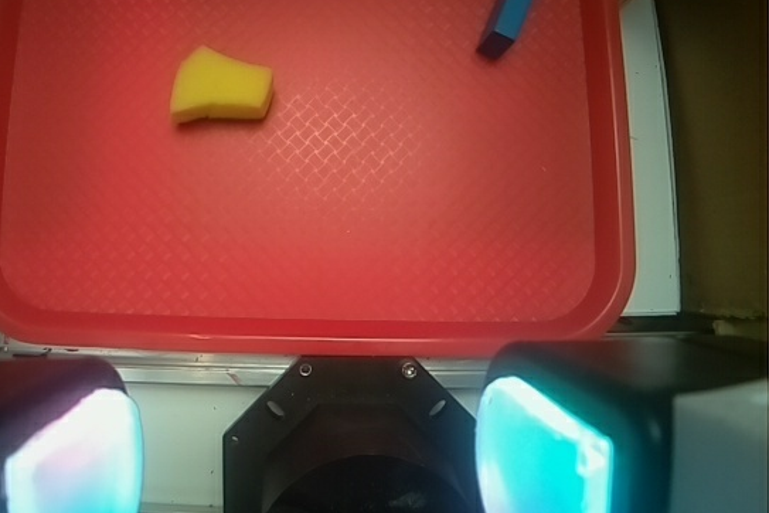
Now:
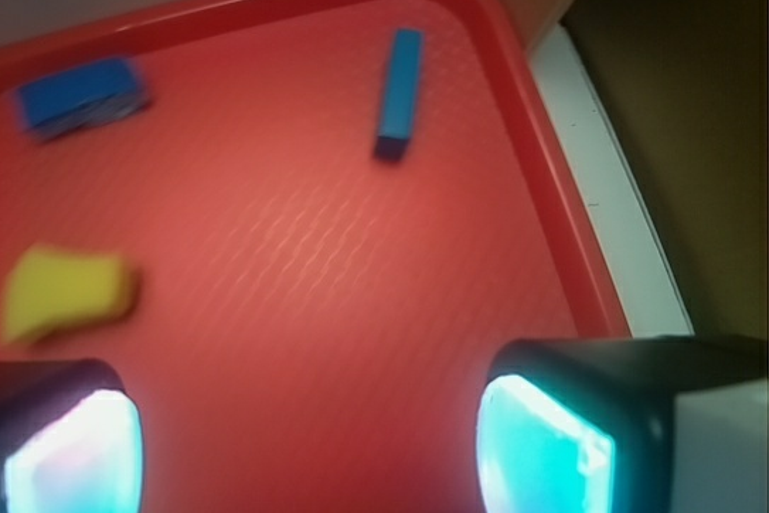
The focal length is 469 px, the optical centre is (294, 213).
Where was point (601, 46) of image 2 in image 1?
[676, 16]
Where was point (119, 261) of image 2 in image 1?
[271, 75]
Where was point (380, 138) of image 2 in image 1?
[492, 34]
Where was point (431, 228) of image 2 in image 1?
[507, 118]
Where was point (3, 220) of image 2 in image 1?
[166, 24]
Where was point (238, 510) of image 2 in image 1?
[313, 283]
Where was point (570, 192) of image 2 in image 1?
[621, 117]
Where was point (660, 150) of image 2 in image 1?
[697, 107]
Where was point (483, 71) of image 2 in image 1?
[581, 8]
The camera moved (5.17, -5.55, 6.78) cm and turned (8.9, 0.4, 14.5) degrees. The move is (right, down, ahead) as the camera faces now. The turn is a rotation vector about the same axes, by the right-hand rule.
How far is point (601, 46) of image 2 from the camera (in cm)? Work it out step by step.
In image 1: (676, 16)
Lens distortion: too large to triangulate
Estimated depth ≈ 25.1 cm
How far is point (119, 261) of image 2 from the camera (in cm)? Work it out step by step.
In image 1: (271, 75)
Lens distortion: small
Corrected for the turn = (271, 75) rotated by (-8.9, -0.4, -14.5) degrees = (245, 161)
Parallax in x = 245 - 119 = 126 px
Pixels from centre = 245 - 294 = -49 px
Depth = (focal length · move right - pixels from centre · move ahead) / parallax = (469 · 5.17 - (-49) · 6.78) / 126 = (2424.73 - (-332.22)) / 126 = 2756.95 / 126 = 21.9 cm
